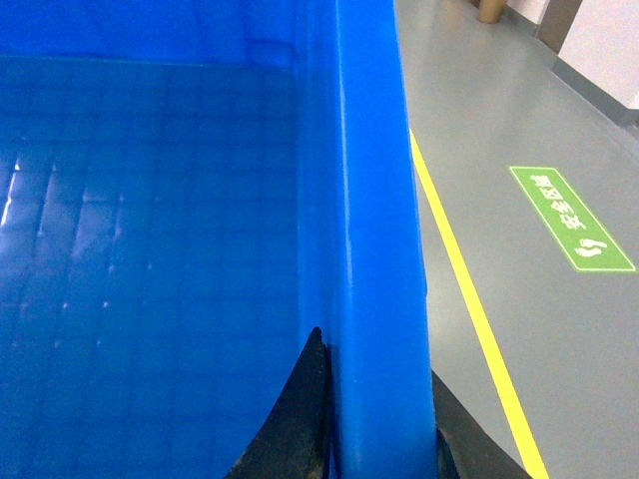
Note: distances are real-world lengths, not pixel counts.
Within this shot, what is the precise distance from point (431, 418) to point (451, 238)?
1686mm

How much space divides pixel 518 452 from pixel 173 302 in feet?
3.75

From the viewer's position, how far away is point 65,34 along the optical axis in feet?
0.85

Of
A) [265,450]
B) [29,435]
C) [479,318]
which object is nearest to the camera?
[265,450]

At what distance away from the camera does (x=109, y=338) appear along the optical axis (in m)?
0.21

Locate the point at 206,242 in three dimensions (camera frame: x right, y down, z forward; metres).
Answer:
(-0.071, -0.003, 0.233)

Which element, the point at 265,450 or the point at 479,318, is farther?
the point at 479,318

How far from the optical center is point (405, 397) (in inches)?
2.58

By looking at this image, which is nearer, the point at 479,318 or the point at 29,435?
the point at 29,435

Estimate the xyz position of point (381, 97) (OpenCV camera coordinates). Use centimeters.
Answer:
(1.1, -3.1, 8.3)

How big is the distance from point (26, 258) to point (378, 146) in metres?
0.23

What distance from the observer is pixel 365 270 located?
7.2 centimetres

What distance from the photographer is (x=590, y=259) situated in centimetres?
163.7

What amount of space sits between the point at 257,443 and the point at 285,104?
0.24 m

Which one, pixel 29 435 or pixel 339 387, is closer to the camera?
pixel 339 387

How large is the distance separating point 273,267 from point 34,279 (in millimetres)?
132

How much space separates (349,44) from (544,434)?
1.30 meters

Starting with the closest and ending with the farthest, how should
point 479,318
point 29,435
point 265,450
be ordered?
point 265,450 → point 29,435 → point 479,318

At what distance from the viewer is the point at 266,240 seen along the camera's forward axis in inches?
9.43

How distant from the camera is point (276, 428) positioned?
6.4 centimetres

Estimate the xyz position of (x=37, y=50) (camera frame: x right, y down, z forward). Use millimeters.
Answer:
(-192, -131, 264)

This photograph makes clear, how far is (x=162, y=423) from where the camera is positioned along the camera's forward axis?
0.20m

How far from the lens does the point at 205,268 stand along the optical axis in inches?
8.99
